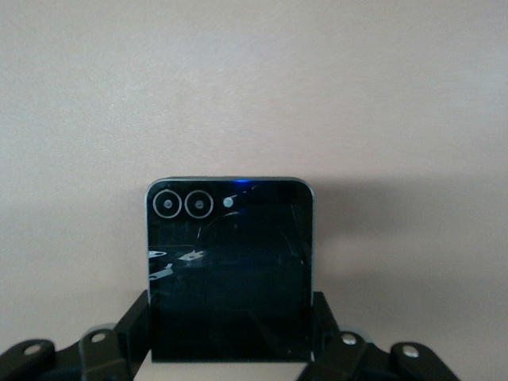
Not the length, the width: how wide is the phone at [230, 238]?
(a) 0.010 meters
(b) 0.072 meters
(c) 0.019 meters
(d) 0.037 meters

(b)

